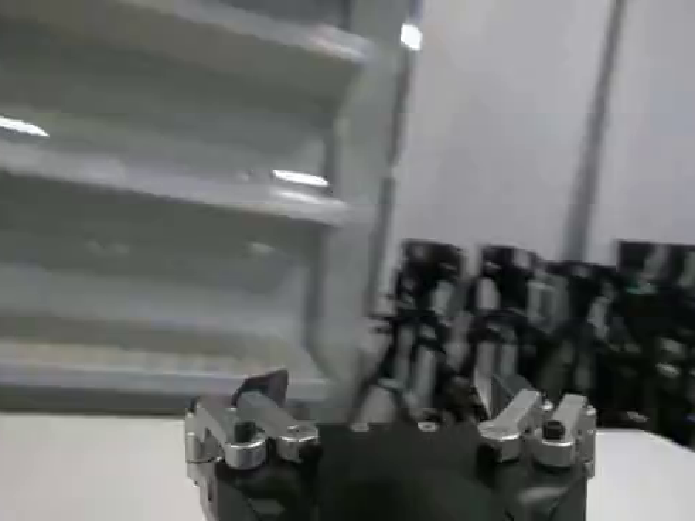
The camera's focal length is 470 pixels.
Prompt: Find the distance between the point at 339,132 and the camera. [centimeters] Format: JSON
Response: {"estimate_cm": 130}

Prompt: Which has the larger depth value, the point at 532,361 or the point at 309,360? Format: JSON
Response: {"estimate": "point at 532,361"}

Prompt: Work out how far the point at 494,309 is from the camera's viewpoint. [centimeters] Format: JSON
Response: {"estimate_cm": 128}

